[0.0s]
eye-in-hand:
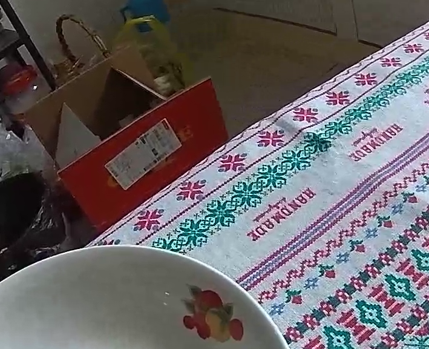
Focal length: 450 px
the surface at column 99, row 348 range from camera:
16.1cm.
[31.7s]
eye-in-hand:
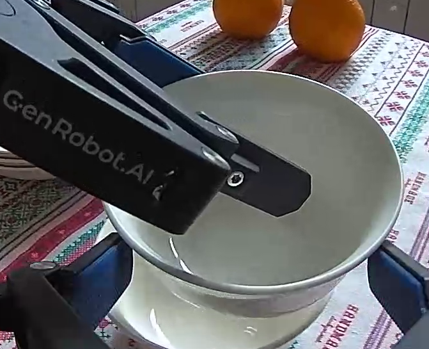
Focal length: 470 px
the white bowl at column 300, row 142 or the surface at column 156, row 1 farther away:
The surface at column 156, row 1.
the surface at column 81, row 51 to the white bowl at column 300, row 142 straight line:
10.4cm.
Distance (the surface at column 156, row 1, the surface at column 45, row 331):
143.0cm.
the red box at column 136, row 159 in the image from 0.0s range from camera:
76.9cm.
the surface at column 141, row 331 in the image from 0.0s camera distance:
16.0cm.
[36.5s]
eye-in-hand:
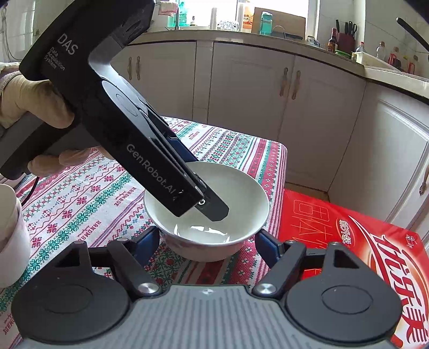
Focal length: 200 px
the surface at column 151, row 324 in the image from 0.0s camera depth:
16.0cm.
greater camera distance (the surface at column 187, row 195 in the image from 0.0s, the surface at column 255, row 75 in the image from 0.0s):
The surface at column 255, row 75 in the image from 0.0s.
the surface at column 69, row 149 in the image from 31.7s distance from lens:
8.6cm.
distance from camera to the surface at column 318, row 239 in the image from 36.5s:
21.5cm.
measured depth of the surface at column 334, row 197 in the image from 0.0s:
22.0cm.
